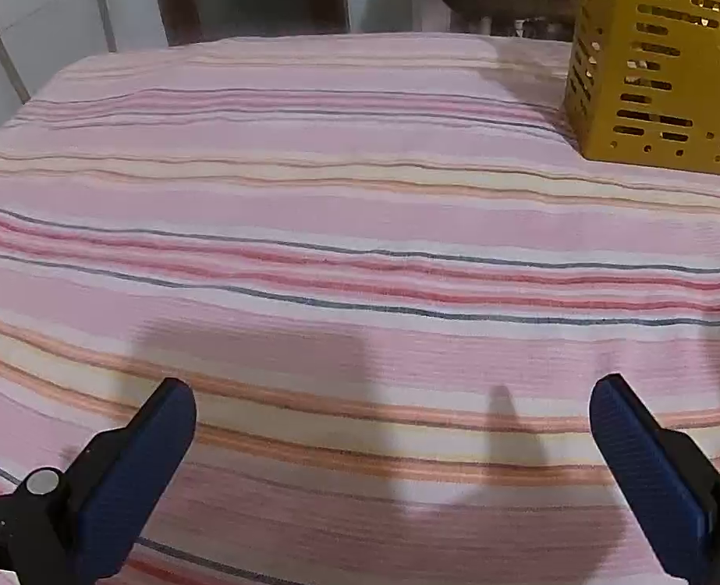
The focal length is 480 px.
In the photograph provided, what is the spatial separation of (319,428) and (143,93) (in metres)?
0.315

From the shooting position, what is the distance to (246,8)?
4.533 feet

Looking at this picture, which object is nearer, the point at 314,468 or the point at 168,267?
the point at 314,468

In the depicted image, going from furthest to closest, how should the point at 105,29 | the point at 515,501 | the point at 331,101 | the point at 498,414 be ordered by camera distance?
the point at 105,29
the point at 331,101
the point at 498,414
the point at 515,501

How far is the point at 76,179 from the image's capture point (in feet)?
0.871

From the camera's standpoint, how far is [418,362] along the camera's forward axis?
0.173 metres

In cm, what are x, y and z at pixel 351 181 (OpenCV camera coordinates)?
(-0.5, -5.7, 24.3)

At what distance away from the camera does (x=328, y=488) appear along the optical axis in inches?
5.70

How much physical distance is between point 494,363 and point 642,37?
18.2 centimetres

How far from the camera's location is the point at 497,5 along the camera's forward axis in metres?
0.895

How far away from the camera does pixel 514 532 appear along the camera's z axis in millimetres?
130

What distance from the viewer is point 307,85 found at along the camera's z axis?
32.0cm

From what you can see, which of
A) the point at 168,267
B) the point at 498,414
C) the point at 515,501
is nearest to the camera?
the point at 515,501

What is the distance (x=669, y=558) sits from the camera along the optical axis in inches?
2.55

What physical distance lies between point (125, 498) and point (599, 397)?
10.9 cm

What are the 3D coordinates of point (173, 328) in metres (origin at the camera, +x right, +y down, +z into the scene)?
(-0.077, 0.016, 0.189)

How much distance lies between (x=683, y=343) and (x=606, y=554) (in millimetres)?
93

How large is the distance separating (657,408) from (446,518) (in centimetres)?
8.6

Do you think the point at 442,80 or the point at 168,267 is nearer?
the point at 168,267

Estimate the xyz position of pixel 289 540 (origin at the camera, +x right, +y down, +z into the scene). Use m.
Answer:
(-0.023, 0.077, 0.134)

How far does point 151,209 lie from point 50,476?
0.641 feet

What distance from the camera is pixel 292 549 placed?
13.2 cm

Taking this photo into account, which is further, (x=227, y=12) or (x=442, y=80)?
(x=227, y=12)
